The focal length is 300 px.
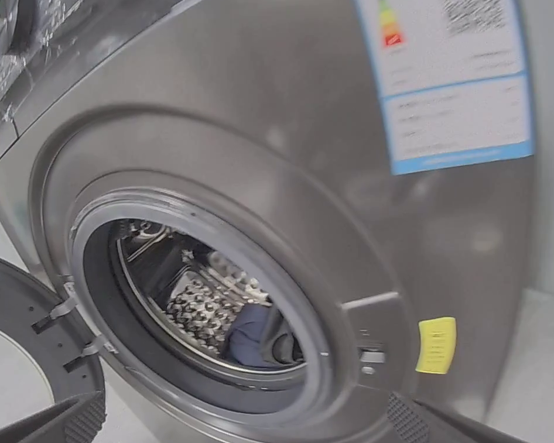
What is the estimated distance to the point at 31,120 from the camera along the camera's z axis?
8.47 inches

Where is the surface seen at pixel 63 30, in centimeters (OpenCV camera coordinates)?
(-13.9, -13.4, 15.7)

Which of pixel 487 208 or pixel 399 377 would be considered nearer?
pixel 487 208

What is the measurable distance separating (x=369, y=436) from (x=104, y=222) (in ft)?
1.10

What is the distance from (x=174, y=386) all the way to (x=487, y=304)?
15.75 inches

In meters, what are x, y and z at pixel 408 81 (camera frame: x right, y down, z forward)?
(0.059, -0.062, 0.125)

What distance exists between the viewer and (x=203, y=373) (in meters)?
0.42

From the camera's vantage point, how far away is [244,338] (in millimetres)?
476

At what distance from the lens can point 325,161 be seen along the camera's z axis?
158mm

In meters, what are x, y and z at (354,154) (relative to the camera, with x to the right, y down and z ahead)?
(0.039, -0.034, 0.151)

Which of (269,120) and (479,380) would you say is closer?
(269,120)

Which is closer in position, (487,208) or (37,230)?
(487,208)

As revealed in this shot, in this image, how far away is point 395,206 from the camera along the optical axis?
15.6cm

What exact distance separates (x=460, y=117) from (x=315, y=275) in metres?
0.13

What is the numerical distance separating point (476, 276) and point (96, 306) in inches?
16.06

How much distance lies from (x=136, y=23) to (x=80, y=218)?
200 mm

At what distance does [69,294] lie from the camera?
0.36m

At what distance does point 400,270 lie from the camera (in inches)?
6.83

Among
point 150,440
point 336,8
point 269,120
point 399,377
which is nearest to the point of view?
point 336,8

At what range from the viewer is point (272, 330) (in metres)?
0.45

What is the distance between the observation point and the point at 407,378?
0.21m

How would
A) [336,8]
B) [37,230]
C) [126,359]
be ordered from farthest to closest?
[126,359]
[37,230]
[336,8]
